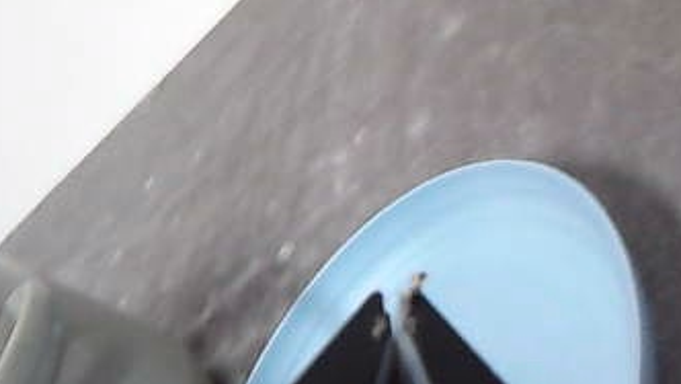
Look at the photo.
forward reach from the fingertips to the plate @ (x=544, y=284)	15 cm.
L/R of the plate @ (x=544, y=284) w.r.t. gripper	Right.
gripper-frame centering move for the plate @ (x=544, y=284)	Right by 5 cm; down by 8 cm.
